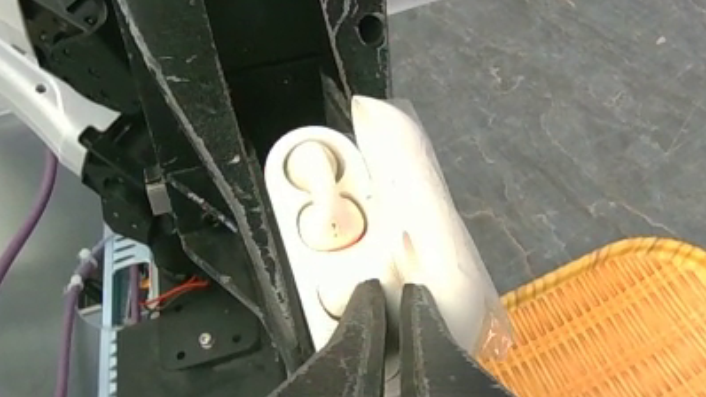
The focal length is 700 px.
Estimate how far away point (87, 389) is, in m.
0.48
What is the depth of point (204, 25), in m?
0.17
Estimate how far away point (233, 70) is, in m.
0.20
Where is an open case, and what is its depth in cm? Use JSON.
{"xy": [417, 197], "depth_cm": 15.3}
